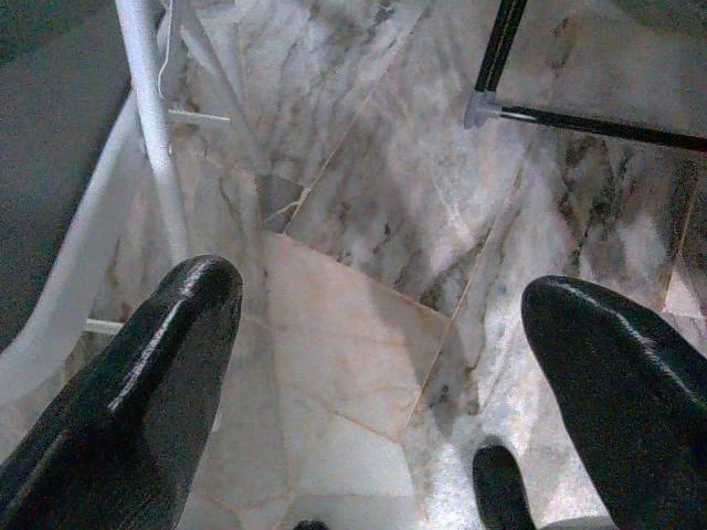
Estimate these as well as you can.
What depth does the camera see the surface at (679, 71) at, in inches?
35.2in.
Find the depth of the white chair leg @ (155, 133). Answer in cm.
33.3cm.
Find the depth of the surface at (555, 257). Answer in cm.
74.0cm.
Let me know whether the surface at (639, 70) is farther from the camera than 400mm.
Yes.
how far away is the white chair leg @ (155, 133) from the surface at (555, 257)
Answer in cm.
63.1cm.
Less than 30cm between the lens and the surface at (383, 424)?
No.
